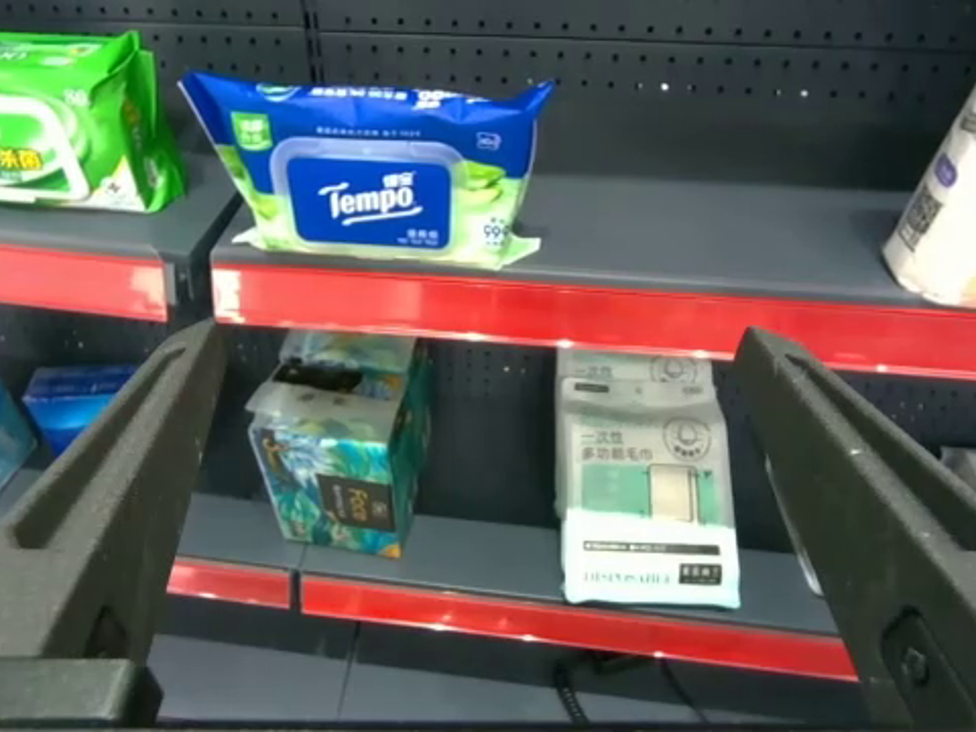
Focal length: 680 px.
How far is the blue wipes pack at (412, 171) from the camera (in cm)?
40.6
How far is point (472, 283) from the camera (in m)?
0.416
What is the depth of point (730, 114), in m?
0.602
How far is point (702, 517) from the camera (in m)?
0.676
